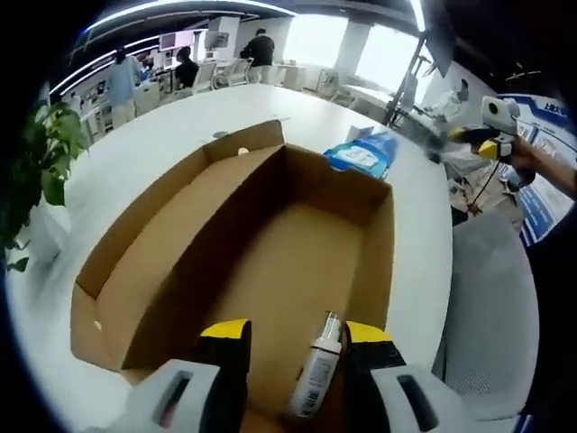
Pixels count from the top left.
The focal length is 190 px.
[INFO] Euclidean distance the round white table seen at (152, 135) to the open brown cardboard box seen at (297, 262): 0.54 meters.
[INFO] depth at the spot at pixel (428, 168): 0.54 meters.
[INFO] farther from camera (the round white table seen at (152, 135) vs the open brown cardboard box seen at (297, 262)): The round white table.
